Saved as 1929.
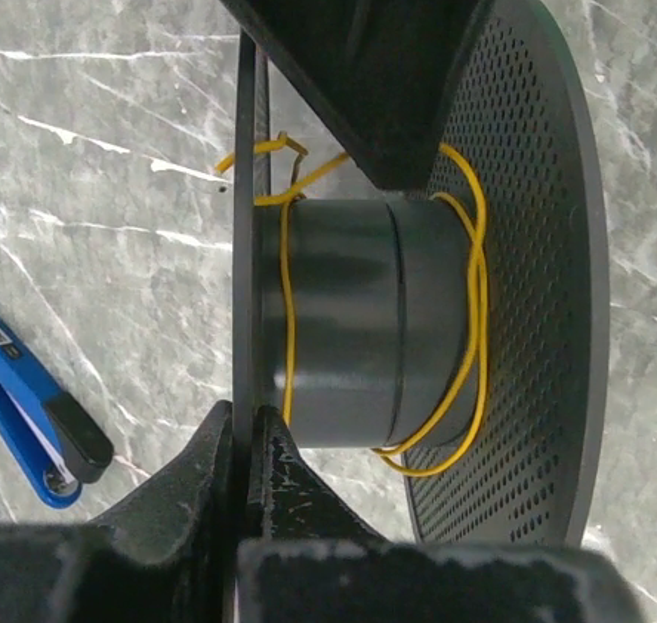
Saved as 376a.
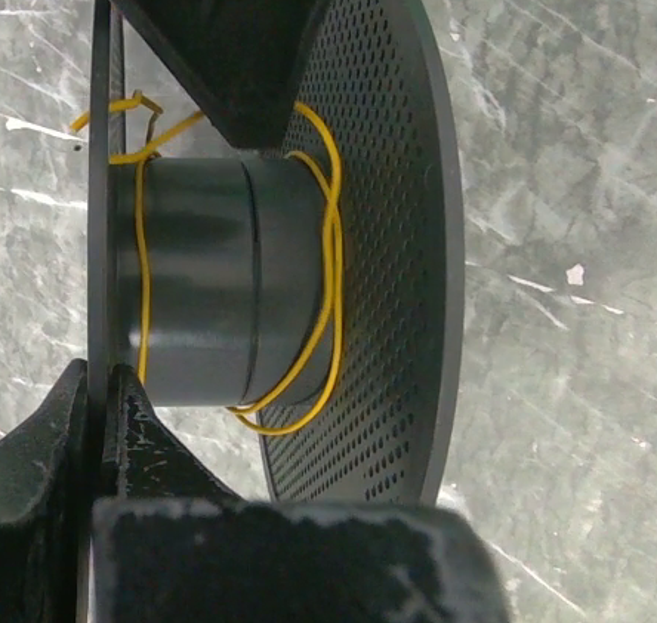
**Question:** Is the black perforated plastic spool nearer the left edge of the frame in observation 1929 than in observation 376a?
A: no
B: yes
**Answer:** A

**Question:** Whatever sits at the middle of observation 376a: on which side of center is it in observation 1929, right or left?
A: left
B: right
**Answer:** B

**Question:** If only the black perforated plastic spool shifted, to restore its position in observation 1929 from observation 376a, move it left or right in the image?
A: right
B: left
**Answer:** A

